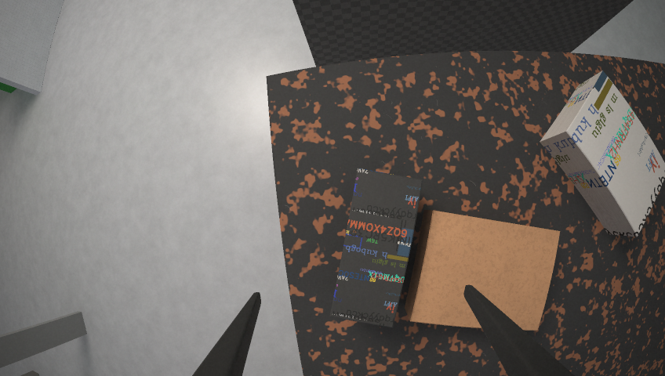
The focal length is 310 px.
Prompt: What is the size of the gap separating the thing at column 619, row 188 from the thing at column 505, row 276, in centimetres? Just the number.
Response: 6.0

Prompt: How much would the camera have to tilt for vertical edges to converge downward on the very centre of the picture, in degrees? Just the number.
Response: 7

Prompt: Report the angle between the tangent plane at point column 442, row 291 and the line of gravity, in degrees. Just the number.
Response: 90

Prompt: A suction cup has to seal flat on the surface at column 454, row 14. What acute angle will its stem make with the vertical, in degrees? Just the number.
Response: 90

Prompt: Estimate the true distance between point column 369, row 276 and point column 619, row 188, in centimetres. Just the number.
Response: 23.4

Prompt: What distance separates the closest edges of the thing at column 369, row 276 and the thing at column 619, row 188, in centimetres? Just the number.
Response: 13.4

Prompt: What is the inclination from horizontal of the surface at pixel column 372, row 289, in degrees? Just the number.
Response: 0

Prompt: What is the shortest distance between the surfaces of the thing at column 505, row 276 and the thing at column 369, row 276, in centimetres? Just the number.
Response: 1.4

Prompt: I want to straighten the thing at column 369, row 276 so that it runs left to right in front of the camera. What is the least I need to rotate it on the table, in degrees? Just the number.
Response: 80

